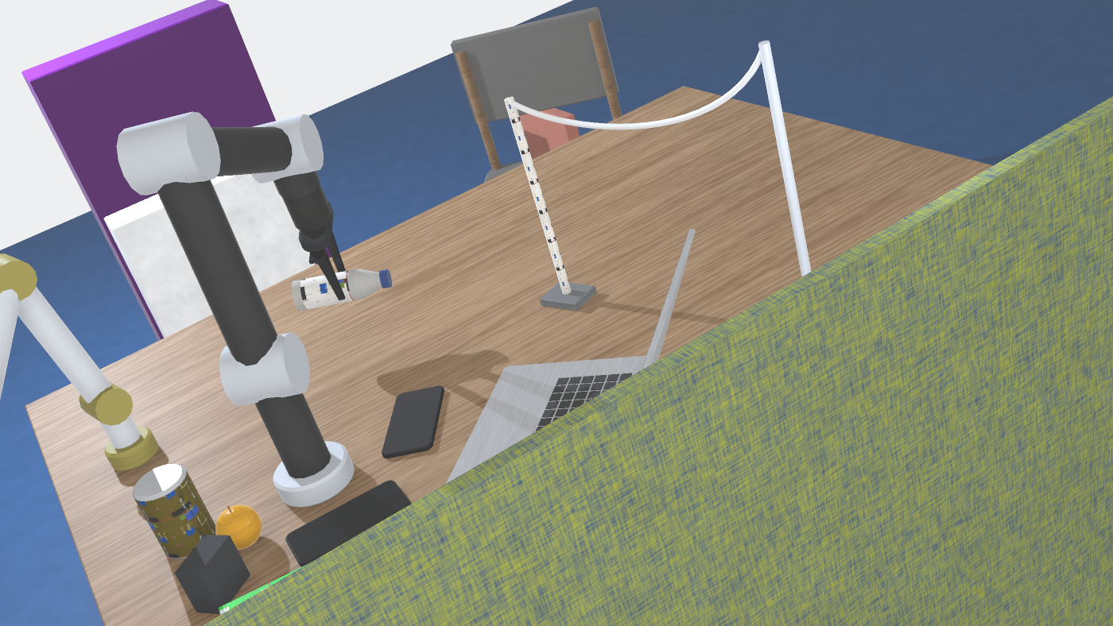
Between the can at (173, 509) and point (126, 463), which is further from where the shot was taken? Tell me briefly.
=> Point (126, 463) is more distant.
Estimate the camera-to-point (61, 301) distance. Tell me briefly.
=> It's 4.71 m away.
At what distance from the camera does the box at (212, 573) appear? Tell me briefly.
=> Roughly 1.44 m from the viewpoint.
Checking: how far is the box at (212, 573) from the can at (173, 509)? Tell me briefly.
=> Roughly 0.14 m in a straight line.
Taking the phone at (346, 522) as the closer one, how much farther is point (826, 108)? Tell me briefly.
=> Something like 2.80 m.
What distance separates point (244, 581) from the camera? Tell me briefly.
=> Depth: 1.50 m.
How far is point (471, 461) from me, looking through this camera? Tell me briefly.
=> Looks like 1.57 m.
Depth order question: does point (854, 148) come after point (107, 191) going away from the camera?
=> No
